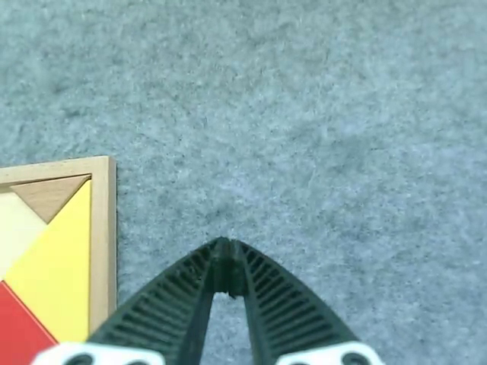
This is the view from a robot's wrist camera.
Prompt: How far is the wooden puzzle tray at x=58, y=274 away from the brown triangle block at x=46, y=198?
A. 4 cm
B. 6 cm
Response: A.

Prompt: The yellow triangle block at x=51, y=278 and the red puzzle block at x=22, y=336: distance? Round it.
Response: 3 cm

